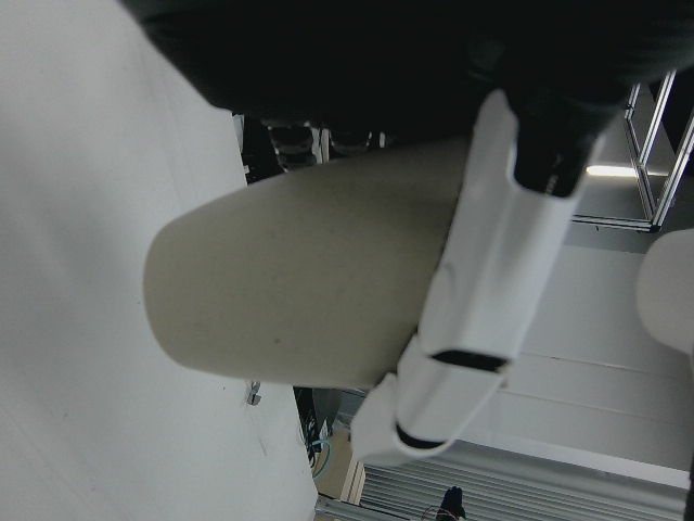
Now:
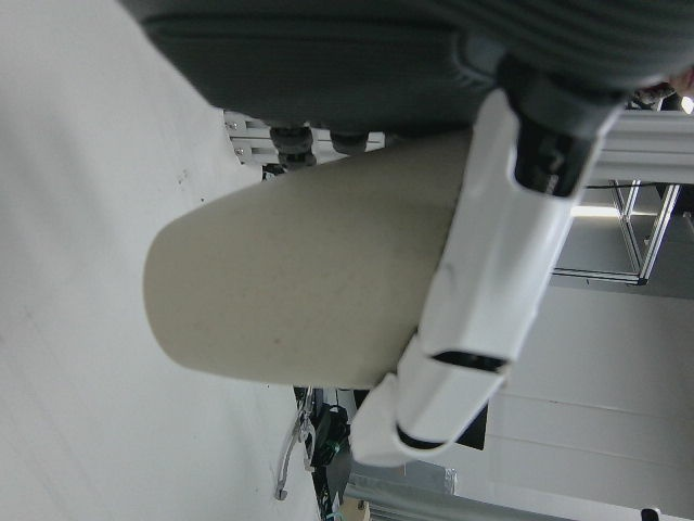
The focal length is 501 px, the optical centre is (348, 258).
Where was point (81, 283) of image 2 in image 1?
out of view
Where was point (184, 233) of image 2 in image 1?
moved
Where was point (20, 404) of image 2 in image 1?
out of view
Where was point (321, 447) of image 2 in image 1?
hidden
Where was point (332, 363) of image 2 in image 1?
moved
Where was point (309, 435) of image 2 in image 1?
hidden
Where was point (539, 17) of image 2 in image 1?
on the gripper
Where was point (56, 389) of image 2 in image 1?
out of view
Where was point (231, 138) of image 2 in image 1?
out of view
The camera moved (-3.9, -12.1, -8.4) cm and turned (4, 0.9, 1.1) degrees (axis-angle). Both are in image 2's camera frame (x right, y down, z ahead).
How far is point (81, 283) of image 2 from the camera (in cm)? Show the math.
Same point in image 1: out of view, so can't triangulate
Depth by eye ≈ 39.3 cm
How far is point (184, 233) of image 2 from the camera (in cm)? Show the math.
Same point in image 1: it moved, so can't triangulate
Depth by eye ≈ 13.8 cm
